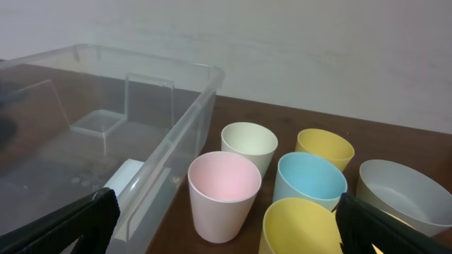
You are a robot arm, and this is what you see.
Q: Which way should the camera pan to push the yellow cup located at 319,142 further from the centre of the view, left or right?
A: left
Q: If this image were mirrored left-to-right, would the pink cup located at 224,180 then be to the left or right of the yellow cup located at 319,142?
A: right
